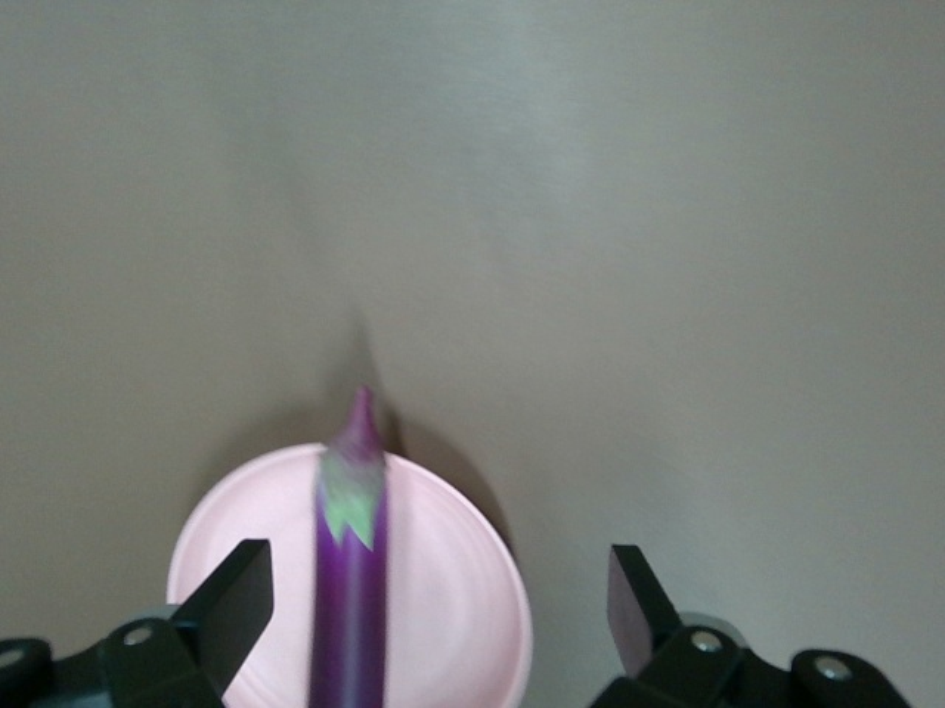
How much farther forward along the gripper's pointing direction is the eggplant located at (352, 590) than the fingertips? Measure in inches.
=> 3.6
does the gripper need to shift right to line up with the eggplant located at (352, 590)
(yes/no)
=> no
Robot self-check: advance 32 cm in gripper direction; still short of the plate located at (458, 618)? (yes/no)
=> no
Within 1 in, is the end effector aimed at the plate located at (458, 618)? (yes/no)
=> no
